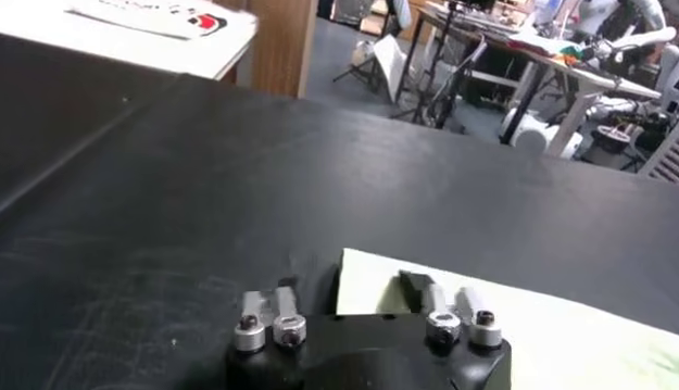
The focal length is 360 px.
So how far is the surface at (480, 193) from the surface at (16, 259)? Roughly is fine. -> 389 millimetres
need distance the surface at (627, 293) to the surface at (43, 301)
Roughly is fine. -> 421 millimetres
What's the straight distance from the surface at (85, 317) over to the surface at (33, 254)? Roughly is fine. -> 59 millimetres
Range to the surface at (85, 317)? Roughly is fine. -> 180 millimetres
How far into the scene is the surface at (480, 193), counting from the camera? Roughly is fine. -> 391 millimetres
